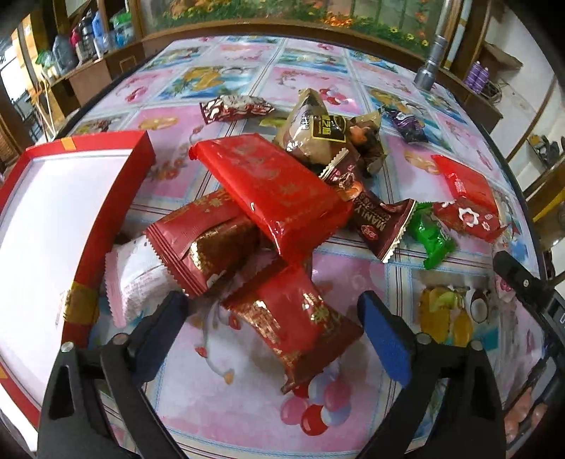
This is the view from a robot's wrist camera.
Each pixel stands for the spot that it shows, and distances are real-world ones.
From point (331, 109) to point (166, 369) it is 27.9 cm.
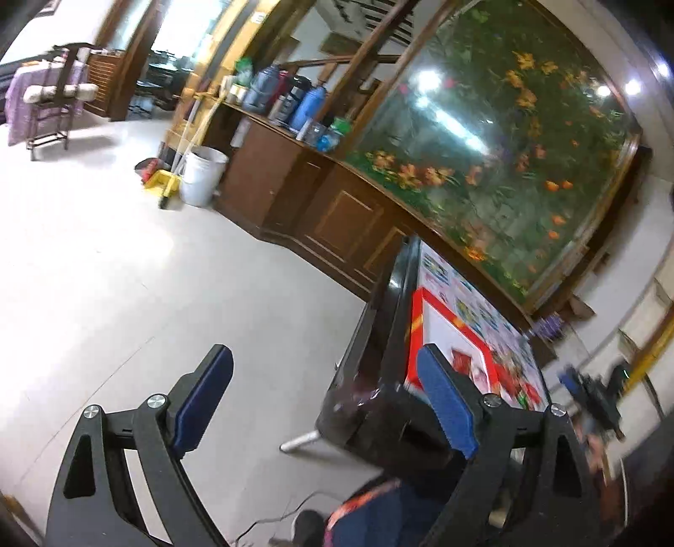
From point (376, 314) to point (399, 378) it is 16.6 cm.
